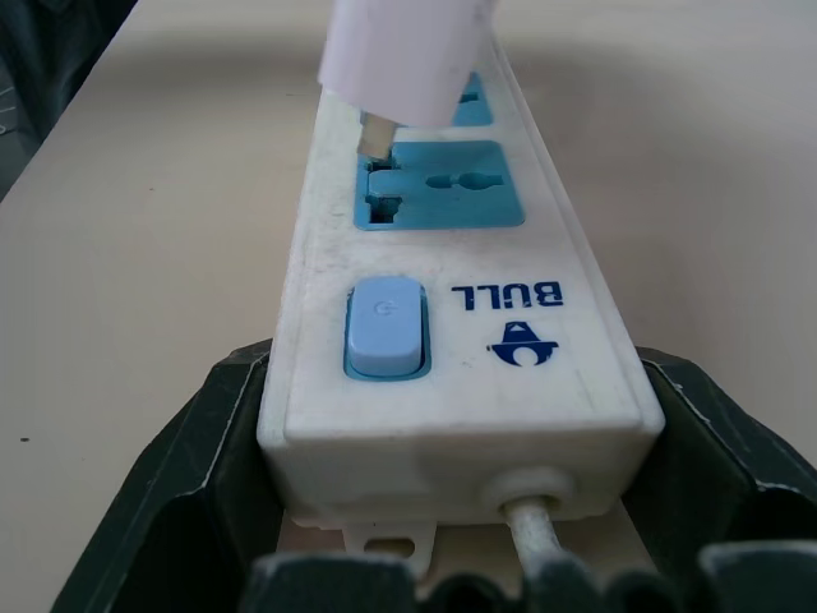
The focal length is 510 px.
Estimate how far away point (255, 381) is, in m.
0.07
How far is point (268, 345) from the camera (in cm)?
8.6
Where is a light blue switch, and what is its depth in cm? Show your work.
Location: (384, 339)
Opposite edges: (349, 326), (421, 326)
Size in pixels = 421 - 349 = 72 px
Actual size ≈ 1.0 cm
Depth = focal length × actual size / size in pixels = 510 × 1.0 / 72 = 7.1 cm
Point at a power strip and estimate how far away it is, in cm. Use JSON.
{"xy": [457, 376], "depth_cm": 6.9}
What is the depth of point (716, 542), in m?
0.06
